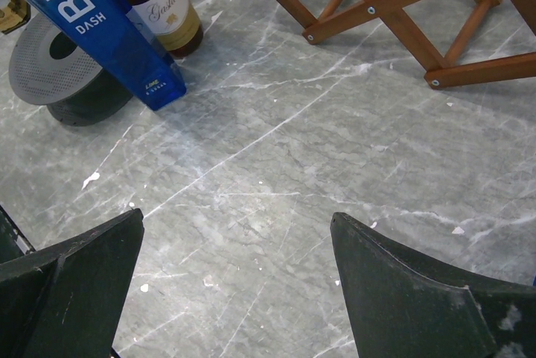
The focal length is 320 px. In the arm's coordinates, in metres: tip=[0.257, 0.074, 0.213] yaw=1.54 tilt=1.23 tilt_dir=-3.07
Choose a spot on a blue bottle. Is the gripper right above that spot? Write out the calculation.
Blue bottle: pixel (91, 20)
Spot straight below the gripper: (300, 260)
Error right in the picture ≈ -0.167 m
Error up in the picture ≈ 0.215 m
Picture right, in the arm's axes = (cos(yaw), sin(yaw)) = (cos(1.54), sin(1.54)) = (0.031, 1.000)
Picture up, in the arm's axes = (-sin(yaw), cos(yaw)) = (-1.000, 0.031)
Move = error right × picture right + error up × picture up = -0.167 × (0.031, 1.000) + 0.215 × (-1.000, 0.031) = (-0.220, -0.160) m
Target = tip + move = (0.257, 0.074) + (-0.220, -0.160) = (0.037, -0.086) m
Distance to move = √((-0.220)² + (-0.160)²) = 0.272 m
Lined up (within 0.02 m)? 0.272 ≥ 0.02, so no
